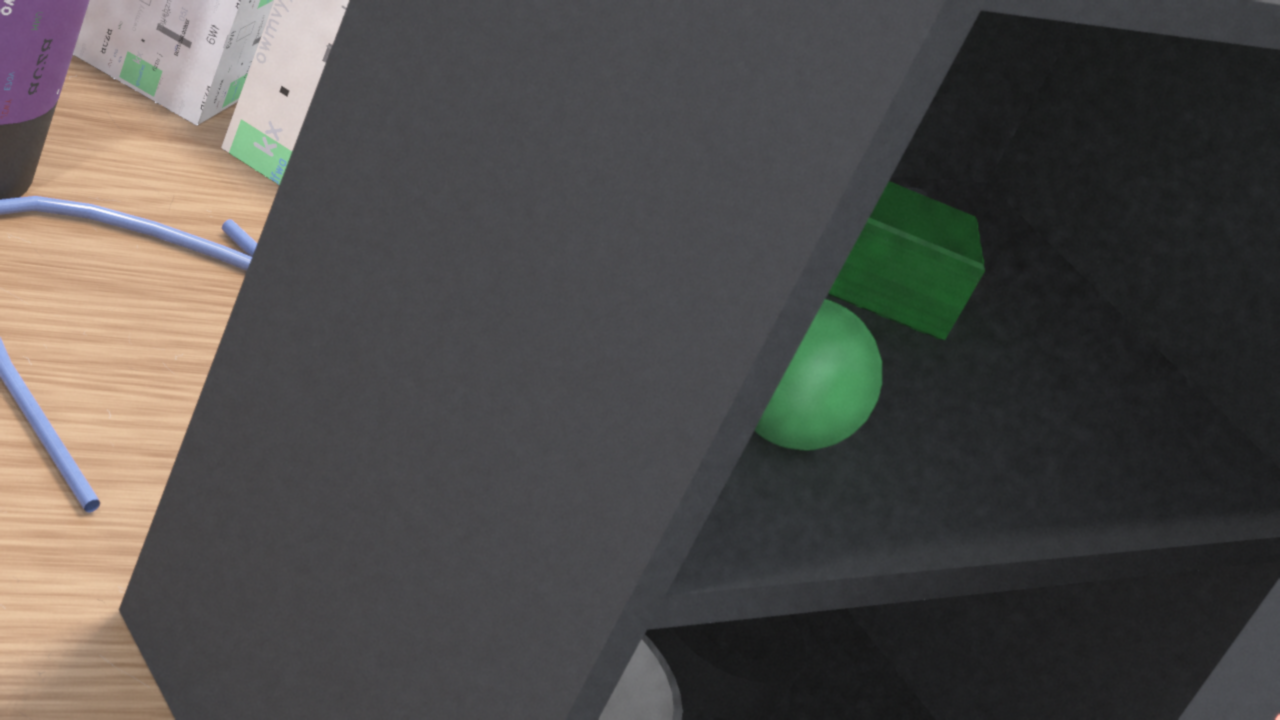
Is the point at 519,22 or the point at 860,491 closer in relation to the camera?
the point at 519,22

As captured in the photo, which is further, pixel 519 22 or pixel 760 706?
pixel 760 706

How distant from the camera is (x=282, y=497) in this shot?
0.632 meters

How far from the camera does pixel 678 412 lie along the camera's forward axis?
0.498 m

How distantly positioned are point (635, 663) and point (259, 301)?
0.590ft

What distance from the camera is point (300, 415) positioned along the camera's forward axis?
62.4 cm

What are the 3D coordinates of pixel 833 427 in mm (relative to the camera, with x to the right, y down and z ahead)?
(49, 17, 578)

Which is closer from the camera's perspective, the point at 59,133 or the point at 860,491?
the point at 860,491

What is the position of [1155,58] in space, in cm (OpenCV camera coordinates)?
(17.0, -9.9, 74.4)

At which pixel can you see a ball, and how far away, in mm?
(825, 384), 571 mm

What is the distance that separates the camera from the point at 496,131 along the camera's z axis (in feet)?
1.808

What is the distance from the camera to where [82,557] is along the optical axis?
2.386 ft

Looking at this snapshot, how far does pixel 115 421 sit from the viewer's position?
31.15 inches

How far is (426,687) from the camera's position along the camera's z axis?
57.7cm

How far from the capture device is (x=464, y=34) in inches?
22.10

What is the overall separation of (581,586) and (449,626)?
56mm

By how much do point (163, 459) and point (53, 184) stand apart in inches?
6.62

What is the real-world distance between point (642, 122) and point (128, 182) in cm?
46.4
